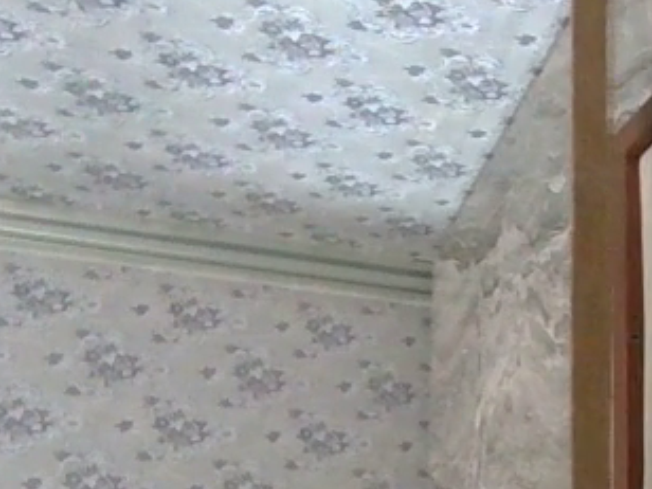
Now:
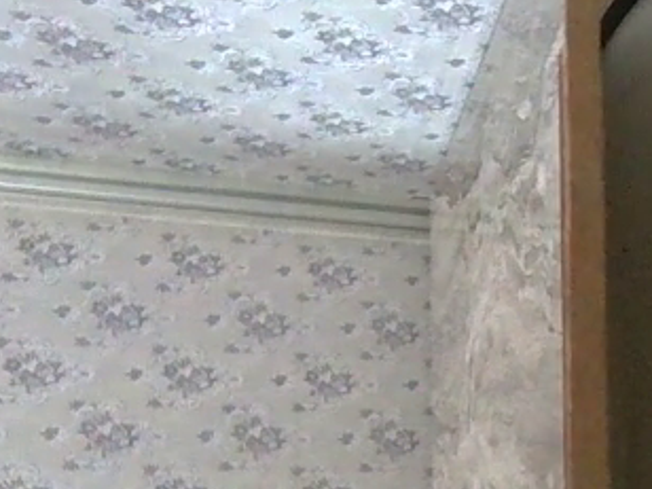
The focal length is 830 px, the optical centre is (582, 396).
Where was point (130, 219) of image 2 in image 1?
[129, 268]
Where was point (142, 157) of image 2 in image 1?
[149, 208]
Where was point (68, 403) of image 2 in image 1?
[54, 453]
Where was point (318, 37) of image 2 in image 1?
[346, 102]
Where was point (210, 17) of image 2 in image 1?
[242, 78]
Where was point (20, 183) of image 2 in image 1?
[20, 227]
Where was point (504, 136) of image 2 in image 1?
[532, 207]
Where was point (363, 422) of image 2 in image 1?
[355, 482]
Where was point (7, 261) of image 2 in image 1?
[0, 305]
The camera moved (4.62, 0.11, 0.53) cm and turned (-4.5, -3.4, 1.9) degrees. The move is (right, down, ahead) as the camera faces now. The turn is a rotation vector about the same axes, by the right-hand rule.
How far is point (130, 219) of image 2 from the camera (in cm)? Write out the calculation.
Match in image 1: (129, 268)
Lens distortion: small
Without the rotation = (129, 268) rotated by (4.5, 3.4, -1.9) degrees = (180, 219)
Disparity in x = 180 − 130 = 50 px
Pixels from centre = 180 − 582 = -402 px
Depth = (focal length × move right − pixels from centre × move ahead) ÷ disparity = (830 × 4.62 − (-402) × 0.53) ÷ 50 = (3834.6 − (-213.06)) ÷ 50 = 4047.66 ÷ 50 = 81.0 cm
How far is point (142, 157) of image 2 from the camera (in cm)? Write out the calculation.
Match in image 1: (149, 208)
Lens distortion: small
Without the rotation = (149, 208) rotated by (4.5, 3.4, -1.9) degrees = (195, 158)
Disparity in x = 195 − 142 = 53 px
Pixels from centre = 195 − 582 = -387 px
Depth = (focal length × move right − pixels from centre × move ahead) ÷ disparity = (830 × 4.62 − (-387) × 0.53) ÷ 53 = (3834.6 − (-205.11)) ÷ 53 = 4039.71 ÷ 53 = 76.2 cm
